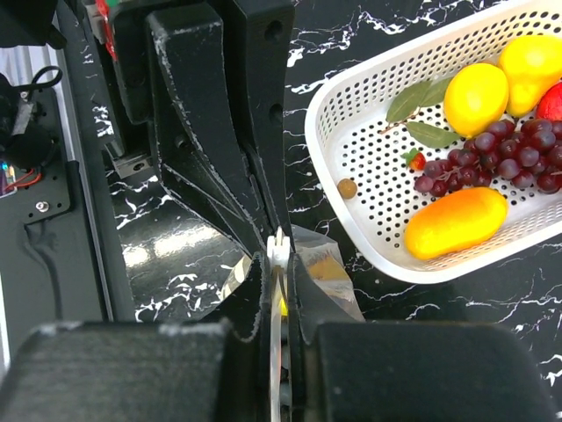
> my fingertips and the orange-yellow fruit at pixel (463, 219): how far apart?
About 272 millimetres.
